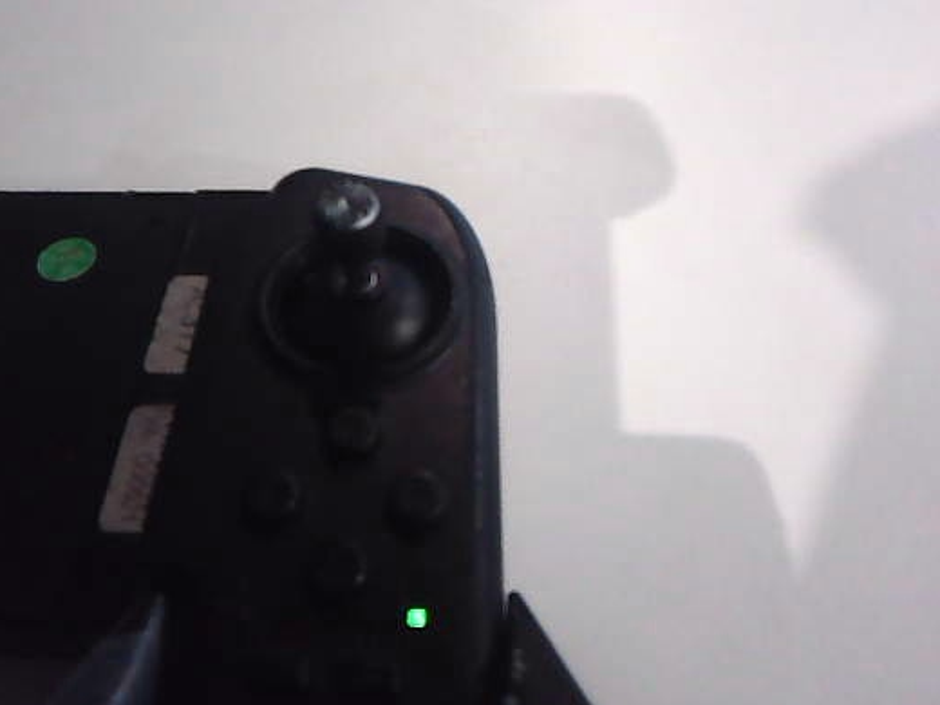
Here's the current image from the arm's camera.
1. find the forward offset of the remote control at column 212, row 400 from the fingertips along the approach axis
2.5 cm from the fingertips.
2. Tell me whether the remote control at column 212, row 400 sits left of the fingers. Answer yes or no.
yes
